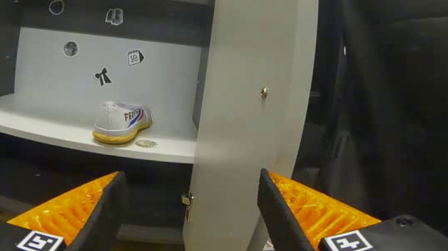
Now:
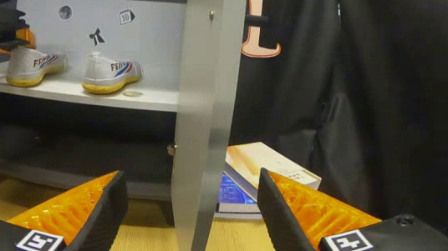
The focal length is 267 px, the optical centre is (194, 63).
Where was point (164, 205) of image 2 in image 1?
[174, 249]
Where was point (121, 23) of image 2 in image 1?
[129, 64]
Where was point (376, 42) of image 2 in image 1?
[382, 81]
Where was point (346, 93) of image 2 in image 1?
[350, 131]
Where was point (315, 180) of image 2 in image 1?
hidden
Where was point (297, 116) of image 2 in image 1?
[302, 155]
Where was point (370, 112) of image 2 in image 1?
[375, 149]
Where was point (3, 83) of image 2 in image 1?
[7, 125]
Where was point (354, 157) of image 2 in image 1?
[357, 193]
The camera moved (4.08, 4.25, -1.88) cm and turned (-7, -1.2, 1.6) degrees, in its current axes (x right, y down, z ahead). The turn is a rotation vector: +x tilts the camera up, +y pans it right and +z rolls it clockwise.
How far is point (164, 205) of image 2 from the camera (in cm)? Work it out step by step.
In image 1: (174, 249)
Lens distortion: too large to triangulate
Depth ≈ 54.8 cm
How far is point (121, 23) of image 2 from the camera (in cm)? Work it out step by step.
In image 1: (129, 64)
Lens distortion: too large to triangulate
Depth ≈ 66.2 cm
